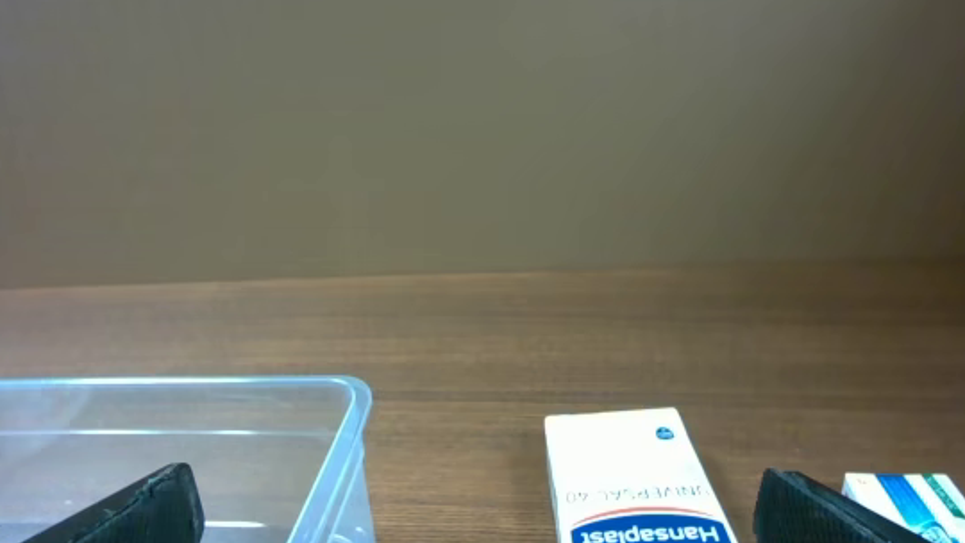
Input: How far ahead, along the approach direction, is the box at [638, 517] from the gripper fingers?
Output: 13.6 cm
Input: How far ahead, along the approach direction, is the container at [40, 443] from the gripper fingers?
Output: 17.9 cm
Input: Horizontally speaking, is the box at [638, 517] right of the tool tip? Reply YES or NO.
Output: YES
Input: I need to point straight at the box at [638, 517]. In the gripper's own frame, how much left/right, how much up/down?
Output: 7.0 cm to the right and 14.8 cm down
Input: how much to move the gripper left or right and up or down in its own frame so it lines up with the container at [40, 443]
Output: 25.3 cm to the left and 14.3 cm down
